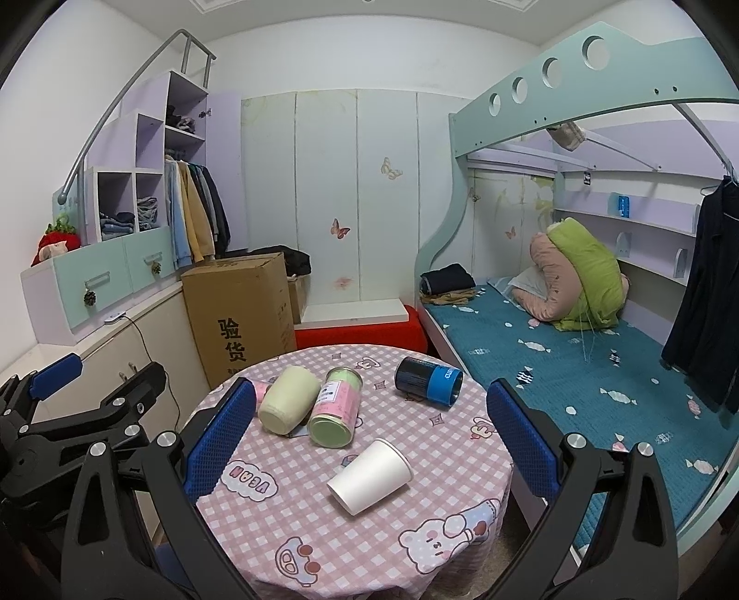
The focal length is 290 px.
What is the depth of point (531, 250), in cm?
156.2
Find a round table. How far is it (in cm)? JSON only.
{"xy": [416, 508], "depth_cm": 28.0}
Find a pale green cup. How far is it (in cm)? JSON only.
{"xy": [289, 399], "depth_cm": 41.8}
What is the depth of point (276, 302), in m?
1.24
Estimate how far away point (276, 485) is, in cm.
31.8
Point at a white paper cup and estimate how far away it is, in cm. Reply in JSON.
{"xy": [370, 476], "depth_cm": 28.2}
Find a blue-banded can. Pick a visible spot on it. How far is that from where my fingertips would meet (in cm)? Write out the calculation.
Where the fingertips would meet: pixel (371, 379), depth ≈ 12.9 cm
Blue-banded can: pixel (430, 381), depth ≈ 46.1 cm
Forward = object depth − fingertip depth = 46.1 − 12.9 = 33.2 cm
Right of the fingertips ≈ 10.2 cm
Down from the fingertips ≈ 10.0 cm
Distance = √(forward² + right² + down²) = √(33.2² + 10.2² + 10.0²) = 36.1 cm
